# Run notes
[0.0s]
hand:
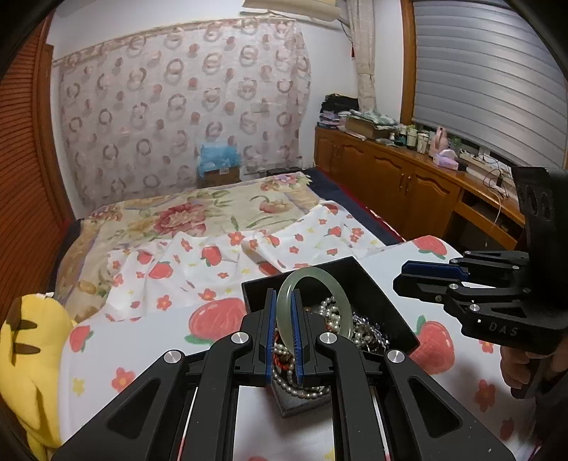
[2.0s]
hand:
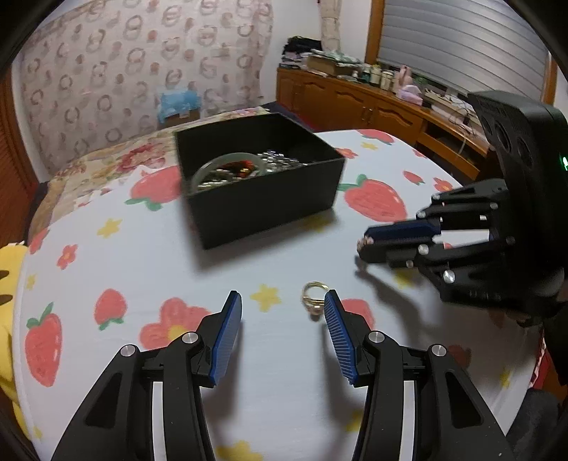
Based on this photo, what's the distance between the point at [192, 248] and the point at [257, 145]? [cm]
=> The segment joining the point at [192, 248] and the point at [257, 145] has a length of 15.2 cm.
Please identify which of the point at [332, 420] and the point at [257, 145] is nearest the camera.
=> In the comparison between the point at [332, 420] and the point at [257, 145], the closer to the camera is the point at [332, 420].
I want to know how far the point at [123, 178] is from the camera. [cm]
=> In camera coordinates, the point at [123, 178] has a depth of 67.6 cm.
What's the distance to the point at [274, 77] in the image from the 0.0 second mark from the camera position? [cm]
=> From where the picture was taken, the point at [274, 77] in the image from the 0.0 second mark is about 153.1 cm away.
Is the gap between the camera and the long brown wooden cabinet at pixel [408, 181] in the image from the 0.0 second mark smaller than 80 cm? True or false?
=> false
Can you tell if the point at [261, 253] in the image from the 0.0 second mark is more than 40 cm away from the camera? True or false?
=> true
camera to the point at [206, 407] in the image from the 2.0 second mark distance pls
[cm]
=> The point at [206, 407] in the image from the 2.0 second mark lies at roughly 9.5 cm from the camera.
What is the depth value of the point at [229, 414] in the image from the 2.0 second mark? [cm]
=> Relative to the camera, the point at [229, 414] in the image from the 2.0 second mark sits at a depth of 9.4 cm.
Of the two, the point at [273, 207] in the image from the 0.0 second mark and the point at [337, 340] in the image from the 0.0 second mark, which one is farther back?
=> Of the point at [273, 207] in the image from the 0.0 second mark and the point at [337, 340] in the image from the 0.0 second mark, the more distant from the viewpoint is the point at [273, 207] in the image from the 0.0 second mark.
